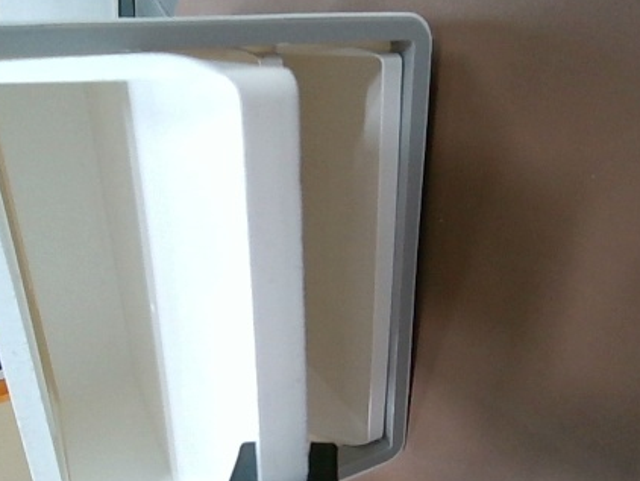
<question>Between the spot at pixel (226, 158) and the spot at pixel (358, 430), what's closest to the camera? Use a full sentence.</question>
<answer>Of the spot at pixel (226, 158) and the spot at pixel (358, 430), the lower depth value goes to the spot at pixel (226, 158).</answer>
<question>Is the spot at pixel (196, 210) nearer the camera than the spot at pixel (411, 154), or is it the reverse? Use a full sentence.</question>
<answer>From the camera's viewpoint, the closer of the spot at pixel (196, 210) and the spot at pixel (411, 154) is the spot at pixel (196, 210).</answer>
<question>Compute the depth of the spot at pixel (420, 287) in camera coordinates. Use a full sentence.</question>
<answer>From the viewpoint of this photo, the spot at pixel (420, 287) is 35.7 cm away.</answer>
